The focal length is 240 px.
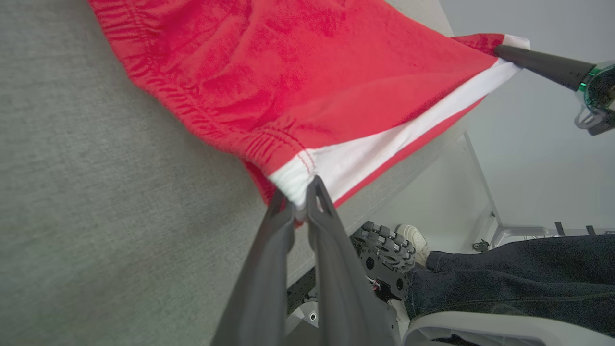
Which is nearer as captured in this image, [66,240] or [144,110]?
[66,240]

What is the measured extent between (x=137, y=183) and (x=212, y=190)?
39 mm

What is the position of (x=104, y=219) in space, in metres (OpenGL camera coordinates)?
(-0.100, -0.025, -0.113)

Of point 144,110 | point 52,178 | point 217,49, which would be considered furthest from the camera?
point 217,49

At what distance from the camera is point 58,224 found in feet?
0.337

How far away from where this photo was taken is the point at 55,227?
102 mm

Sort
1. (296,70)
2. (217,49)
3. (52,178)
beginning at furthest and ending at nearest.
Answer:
(296,70) → (217,49) → (52,178)

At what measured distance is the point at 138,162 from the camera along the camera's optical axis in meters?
0.123

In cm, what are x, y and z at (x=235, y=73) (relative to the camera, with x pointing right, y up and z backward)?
(-4.7, 6.3, -15.5)

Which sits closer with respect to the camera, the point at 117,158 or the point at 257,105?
the point at 117,158

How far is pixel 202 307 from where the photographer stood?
13.6 cm

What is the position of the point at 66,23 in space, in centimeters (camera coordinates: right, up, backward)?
(-12.1, 7.3, -10.9)

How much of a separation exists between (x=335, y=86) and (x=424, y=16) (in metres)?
0.282

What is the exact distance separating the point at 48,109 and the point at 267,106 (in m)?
0.113

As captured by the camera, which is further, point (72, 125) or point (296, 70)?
point (296, 70)

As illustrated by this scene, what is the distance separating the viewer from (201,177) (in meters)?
0.140

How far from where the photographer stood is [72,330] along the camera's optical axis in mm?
102

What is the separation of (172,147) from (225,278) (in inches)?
3.33

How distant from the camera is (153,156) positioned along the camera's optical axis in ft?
0.417

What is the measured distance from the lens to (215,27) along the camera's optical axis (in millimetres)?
150

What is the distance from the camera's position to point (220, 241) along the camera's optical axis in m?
0.144

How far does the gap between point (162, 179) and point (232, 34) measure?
4.14 inches

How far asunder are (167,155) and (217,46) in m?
0.077
